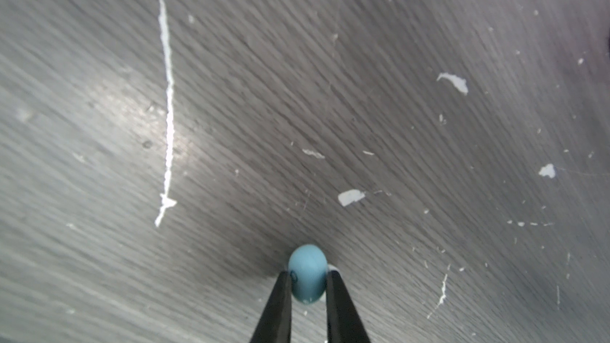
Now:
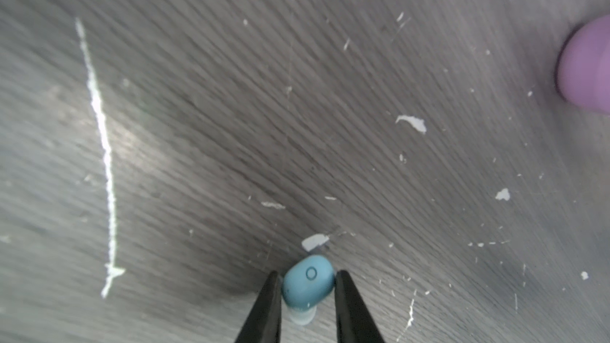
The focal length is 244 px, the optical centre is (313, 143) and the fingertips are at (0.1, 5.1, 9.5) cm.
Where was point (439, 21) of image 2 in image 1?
out of view
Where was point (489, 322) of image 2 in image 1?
[527, 313]
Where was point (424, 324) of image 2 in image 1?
[457, 304]
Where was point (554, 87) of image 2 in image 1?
[608, 55]
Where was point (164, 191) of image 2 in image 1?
[216, 128]
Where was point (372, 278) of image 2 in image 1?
[405, 244]
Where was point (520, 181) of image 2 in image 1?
[566, 157]
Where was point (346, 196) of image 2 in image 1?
[384, 153]
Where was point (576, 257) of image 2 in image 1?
out of view
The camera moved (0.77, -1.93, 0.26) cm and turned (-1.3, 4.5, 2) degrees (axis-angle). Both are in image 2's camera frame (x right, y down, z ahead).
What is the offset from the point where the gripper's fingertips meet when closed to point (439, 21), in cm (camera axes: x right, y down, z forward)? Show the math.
Same point in image 1: out of view, so can't triangulate
Depth by eye ≈ 9.1 cm
Right of the camera ≈ 4.7 cm
Down from the camera ≈ -4.2 cm
Offset = (right, down, depth) - fingertips = (4.7, -4.2, 9.1) - (0.1, 5.1, 9.5) = (4.6, -9.3, -0.4) cm
Would closing now pinch that exact spot? no
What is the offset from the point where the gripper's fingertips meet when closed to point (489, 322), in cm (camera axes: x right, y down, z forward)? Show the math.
Same point in image 1: (527, 313)
Lens distortion: small
Corrected for the turn = (527, 313) rotated by (1.3, -4.5, -2) degrees = (498, 288)
Parallax in y = 288 - 322 = -34 px
Pixels from centre = 288 - 143 = 145 px
Depth = (focal length · move down - pixels from centre · move ahead) / parallax = (244 · (-1.93) - 145 · 0.26) / (-34) = (-470.92 - 37.7) / (-34) = -508.62 / (-34) = 15.0 cm
Right of the camera ≈ 10.9 cm
Down from the camera ≈ 10.3 cm
Offset = (right, down, depth) - fingertips = (10.9, 10.3, 15.0) - (0.1, 5.1, 9.5) = (10.8, 5.2, 5.5) cm
Would closing now pinch that exact spot? no
